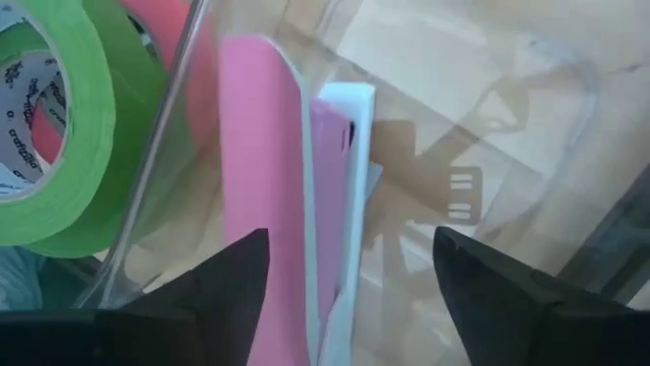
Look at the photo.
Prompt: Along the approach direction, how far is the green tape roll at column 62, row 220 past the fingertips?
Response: 1in

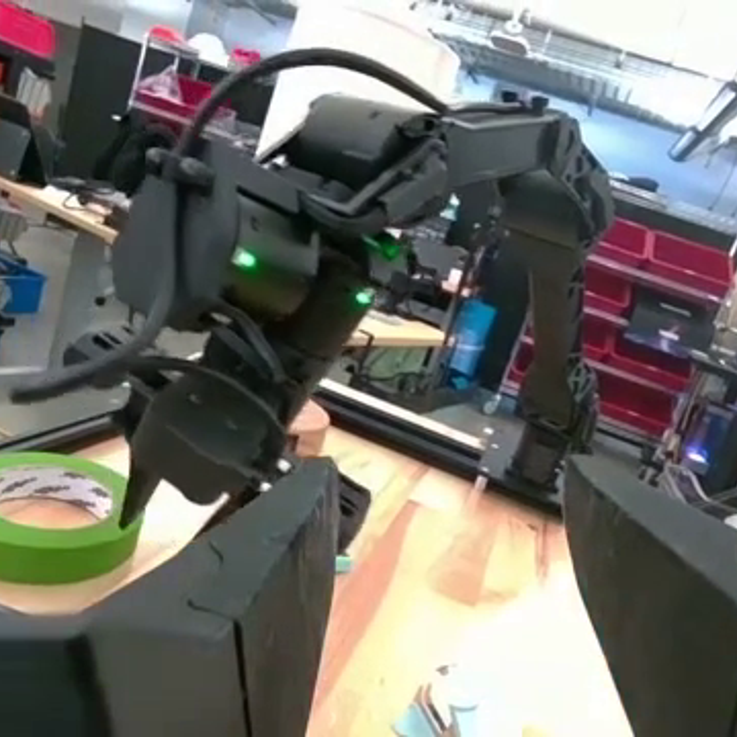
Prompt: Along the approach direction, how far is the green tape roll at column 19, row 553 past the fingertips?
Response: 9in

